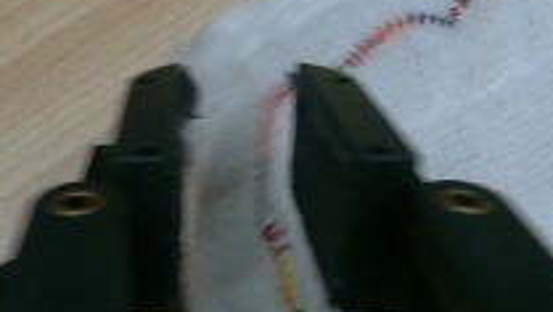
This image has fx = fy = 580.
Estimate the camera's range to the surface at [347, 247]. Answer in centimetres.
8.3cm
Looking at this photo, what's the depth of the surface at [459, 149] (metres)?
0.142m
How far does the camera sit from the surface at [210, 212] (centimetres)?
11.9cm
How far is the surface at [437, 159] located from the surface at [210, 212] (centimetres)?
5.6cm
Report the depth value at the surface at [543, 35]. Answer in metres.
0.157m
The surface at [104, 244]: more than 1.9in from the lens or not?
Yes
